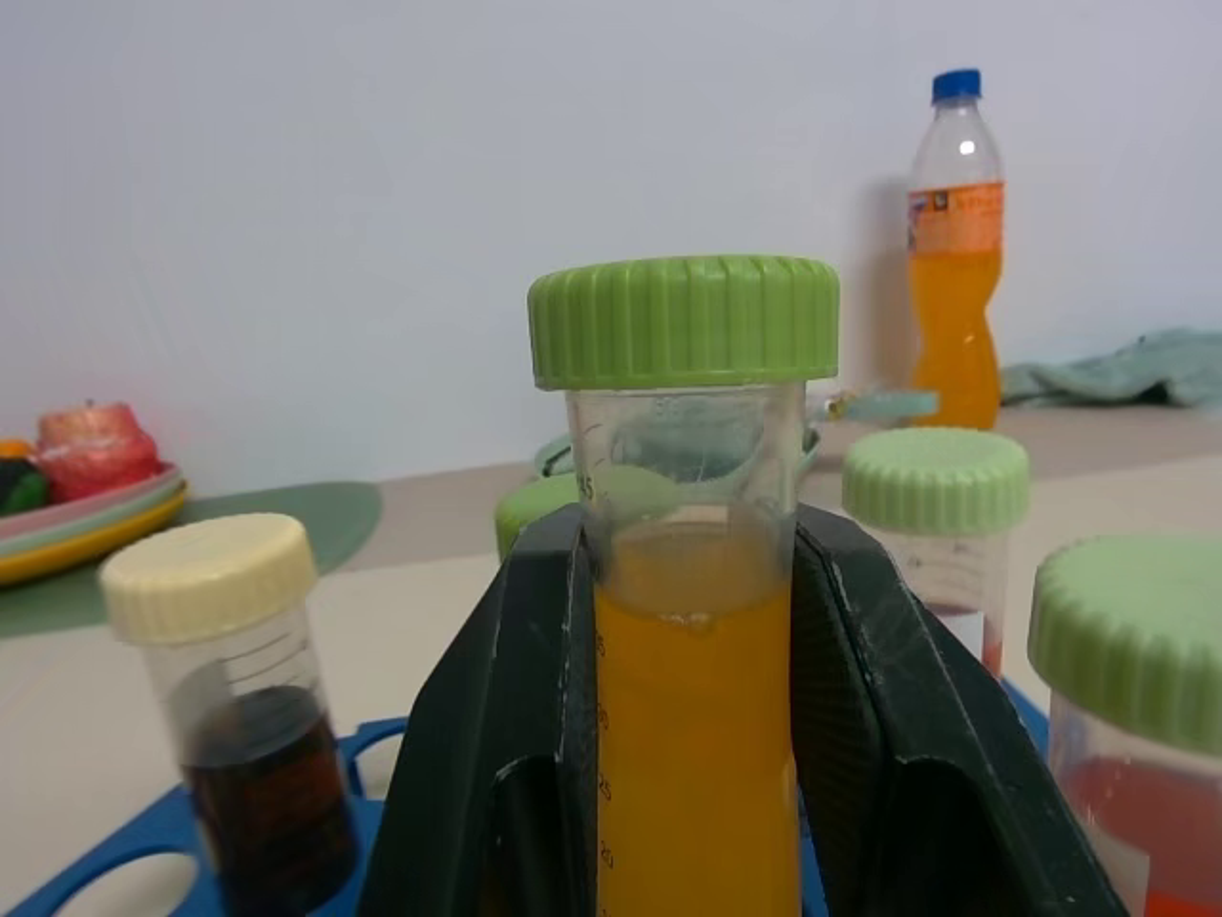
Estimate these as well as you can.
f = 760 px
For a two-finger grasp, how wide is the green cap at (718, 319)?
1.2 cm.

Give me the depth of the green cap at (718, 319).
7.2 cm.

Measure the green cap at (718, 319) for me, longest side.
3.3 cm.

